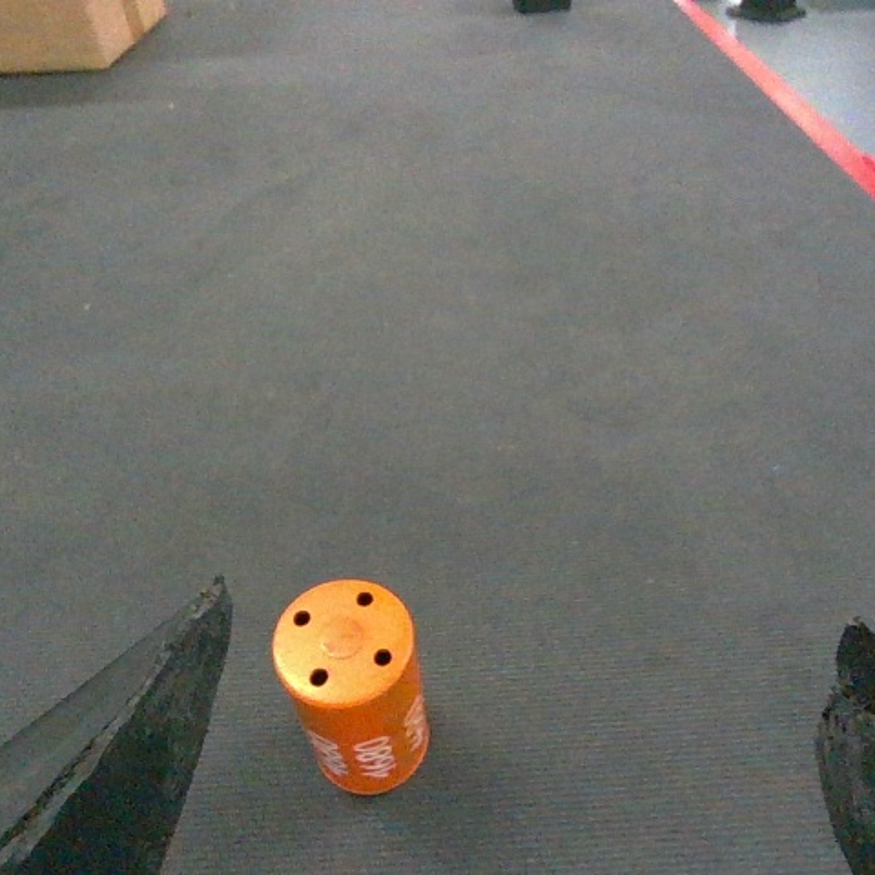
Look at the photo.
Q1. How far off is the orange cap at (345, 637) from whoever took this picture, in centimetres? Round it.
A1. 23 centimetres from the camera.

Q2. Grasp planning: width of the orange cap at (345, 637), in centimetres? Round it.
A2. Looks like 4 centimetres.

